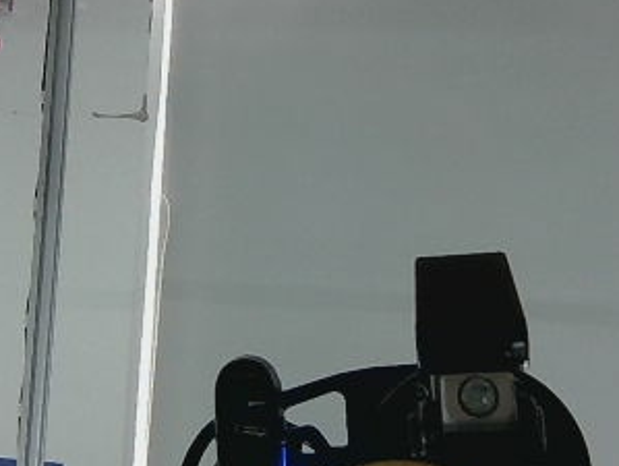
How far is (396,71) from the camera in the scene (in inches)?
99.81

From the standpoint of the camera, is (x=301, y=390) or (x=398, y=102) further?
(x=398, y=102)

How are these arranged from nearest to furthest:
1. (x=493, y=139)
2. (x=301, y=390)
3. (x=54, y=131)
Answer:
(x=301, y=390)
(x=54, y=131)
(x=493, y=139)

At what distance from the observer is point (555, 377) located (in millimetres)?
2429

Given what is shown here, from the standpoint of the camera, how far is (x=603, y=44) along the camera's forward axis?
2461mm

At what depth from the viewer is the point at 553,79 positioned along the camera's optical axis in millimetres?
2474

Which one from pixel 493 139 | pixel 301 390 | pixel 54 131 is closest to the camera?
pixel 301 390

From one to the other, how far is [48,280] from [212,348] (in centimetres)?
121.6

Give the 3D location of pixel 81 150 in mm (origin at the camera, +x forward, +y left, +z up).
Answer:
(2600, 614, 224)

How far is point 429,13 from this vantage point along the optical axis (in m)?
2.53

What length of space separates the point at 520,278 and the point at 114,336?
107.0cm

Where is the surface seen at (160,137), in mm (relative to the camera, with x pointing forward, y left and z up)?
(2607, 403, 258)

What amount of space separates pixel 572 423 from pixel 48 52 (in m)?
1.22

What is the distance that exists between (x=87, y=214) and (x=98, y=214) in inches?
1.12

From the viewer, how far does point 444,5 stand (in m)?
2.53

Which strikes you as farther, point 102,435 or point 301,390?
point 102,435

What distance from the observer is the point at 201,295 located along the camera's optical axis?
8.466 feet

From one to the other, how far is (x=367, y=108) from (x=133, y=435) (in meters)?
1.05

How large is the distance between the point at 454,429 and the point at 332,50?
7.852 ft

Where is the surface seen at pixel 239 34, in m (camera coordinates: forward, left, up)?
(2.604, 0.190, 0.539)

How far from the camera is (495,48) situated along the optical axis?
250.1 centimetres

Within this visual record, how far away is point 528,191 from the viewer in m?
2.47
